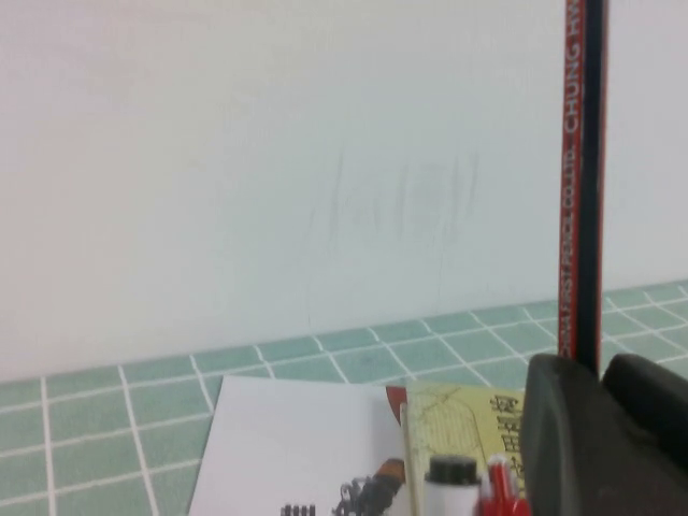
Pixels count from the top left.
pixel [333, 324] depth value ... 501mm
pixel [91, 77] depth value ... 366mm
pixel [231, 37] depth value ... 385mm
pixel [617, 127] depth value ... 525mm
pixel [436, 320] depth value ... 530mm
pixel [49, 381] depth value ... 425mm
